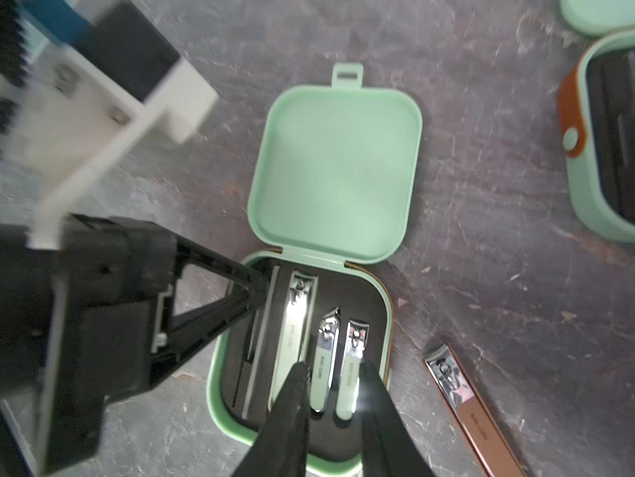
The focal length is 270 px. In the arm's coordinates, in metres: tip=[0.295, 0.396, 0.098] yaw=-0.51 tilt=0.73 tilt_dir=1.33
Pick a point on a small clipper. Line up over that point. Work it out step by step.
Small clipper: at (358, 328)
Going straight down, the gripper lands at: (363, 349)
Gap right in the picture ≈ -0.003 m
Gap up in the picture ≈ 0.011 m
Picture right, in the arm's axes = (cos(yaw), sin(yaw)) = (cos(-0.51), sin(-0.51)) = (0.873, -0.488)
Picture up, in the arm's axes = (-sin(yaw), cos(yaw)) = (0.488, 0.873)
Move = gap right × picture right + gap up × picture up = -0.003 × (0.873, -0.488) + 0.011 × (0.488, 0.873) = (0.003, 0.011) m
Goal = tip + move = (0.295, 0.396) + (0.003, 0.011) = (0.298, 0.407) m
Length of the move = √(0.003² + 0.011²) = 0.011 m
Lined up already (within 0.02 m)? 0.011 < 0.02, so yes
